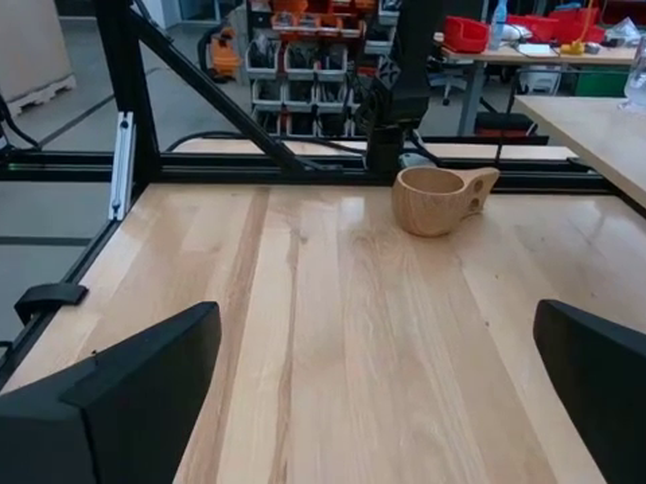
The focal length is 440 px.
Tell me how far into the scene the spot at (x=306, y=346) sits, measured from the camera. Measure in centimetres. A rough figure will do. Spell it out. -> forty centimetres
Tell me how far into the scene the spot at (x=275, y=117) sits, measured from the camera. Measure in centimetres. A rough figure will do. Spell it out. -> two hundred thirty-two centimetres
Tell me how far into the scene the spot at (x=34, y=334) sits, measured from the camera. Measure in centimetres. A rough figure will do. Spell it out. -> forty centimetres
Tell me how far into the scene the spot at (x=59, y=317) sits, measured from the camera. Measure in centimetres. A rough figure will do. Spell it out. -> forty-two centimetres
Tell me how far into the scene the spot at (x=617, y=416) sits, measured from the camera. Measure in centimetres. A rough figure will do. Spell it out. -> eight centimetres
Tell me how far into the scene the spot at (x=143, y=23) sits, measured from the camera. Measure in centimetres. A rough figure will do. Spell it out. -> fifty-five centimetres
